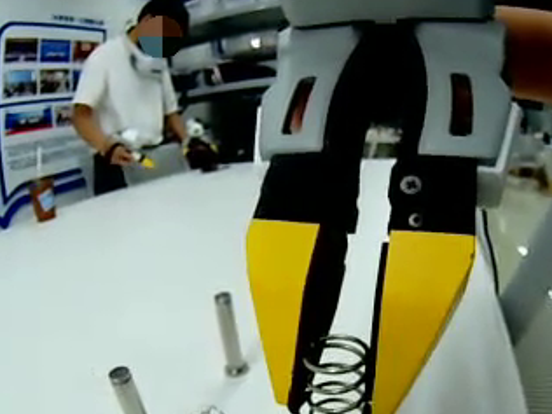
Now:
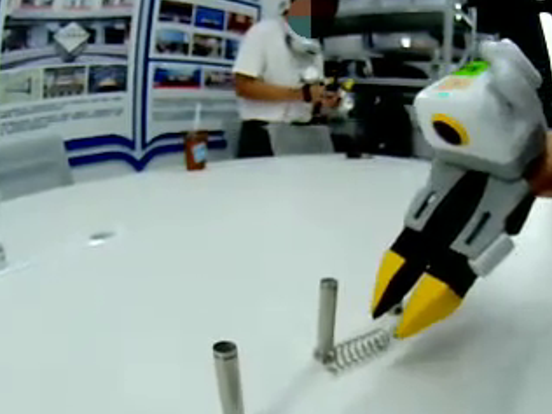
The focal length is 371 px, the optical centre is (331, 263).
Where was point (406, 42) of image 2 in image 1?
[255, 43]
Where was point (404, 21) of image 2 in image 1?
[252, 21]
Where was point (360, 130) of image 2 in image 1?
[217, 141]
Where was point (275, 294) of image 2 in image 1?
[102, 372]
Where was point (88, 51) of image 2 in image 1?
out of view
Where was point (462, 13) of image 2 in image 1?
hidden
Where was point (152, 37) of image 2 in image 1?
[0, 81]
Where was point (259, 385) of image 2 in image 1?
out of view
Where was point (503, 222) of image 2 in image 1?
moved
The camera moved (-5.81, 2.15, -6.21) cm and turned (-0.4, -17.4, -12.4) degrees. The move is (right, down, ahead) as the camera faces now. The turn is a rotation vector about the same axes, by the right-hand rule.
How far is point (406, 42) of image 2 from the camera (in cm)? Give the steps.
Same point in image 1: (255, 43)
Lens distortion: too large to triangulate
Depth ≈ 270.7 cm
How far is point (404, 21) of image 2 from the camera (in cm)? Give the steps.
Same point in image 1: (252, 21)
Lens distortion: too large to triangulate
Depth ≈ 231.8 cm
